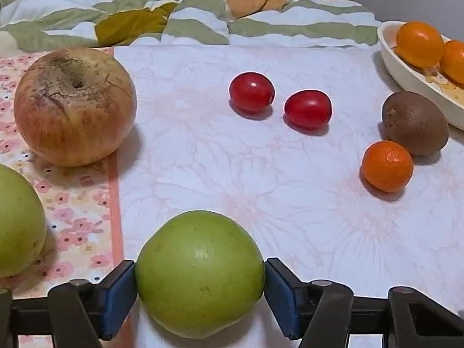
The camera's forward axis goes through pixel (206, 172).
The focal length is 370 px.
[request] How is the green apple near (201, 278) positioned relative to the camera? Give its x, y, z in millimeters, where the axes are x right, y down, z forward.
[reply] 0, 33, 128
